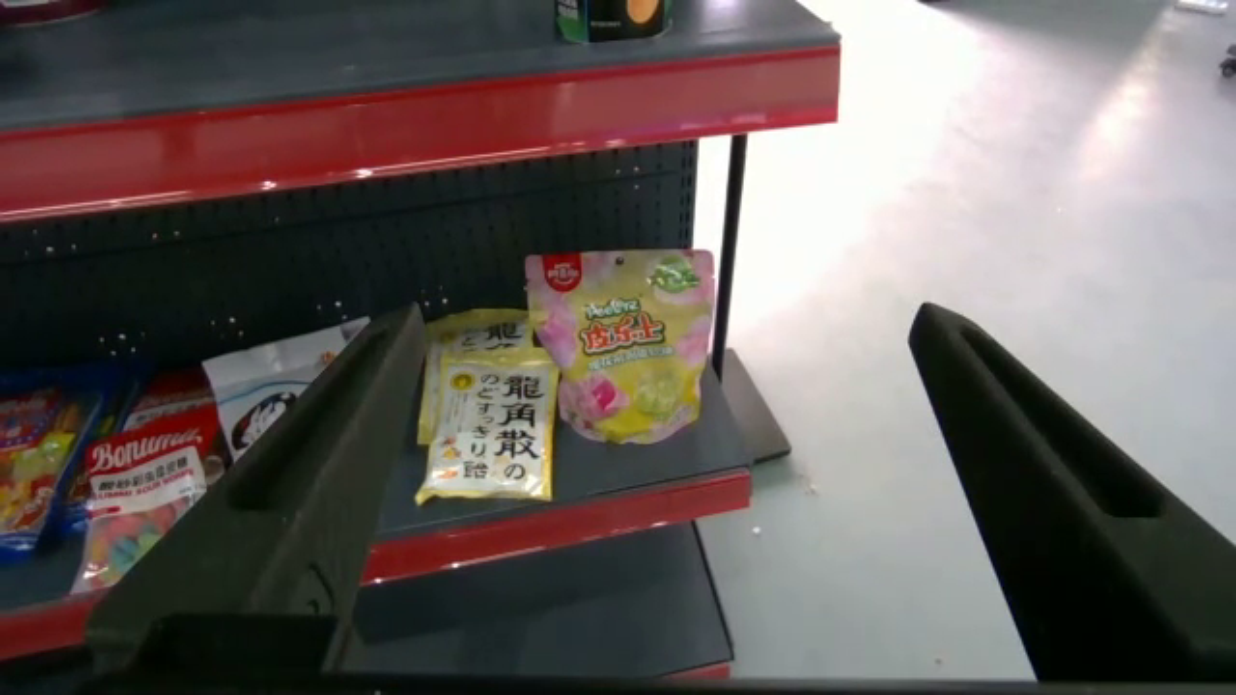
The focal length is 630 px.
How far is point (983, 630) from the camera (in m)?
1.008
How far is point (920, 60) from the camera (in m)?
2.461
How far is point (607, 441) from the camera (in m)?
0.666
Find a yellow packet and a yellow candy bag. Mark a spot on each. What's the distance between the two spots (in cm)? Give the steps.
Yellow packet: at (491, 446), depth ~ 64.0 cm
Yellow candy bag: at (620, 302), depth ~ 58.3 cm
Gap in the image plane ~ 19.3 cm
Depth gap = 64.0 - 58.3 = 5.7 cm
Total distance = sqrt(gap in the image plane**2 + depth gap**2) = sqrt(19.3**2 + 5.7**2) = 20.1 cm
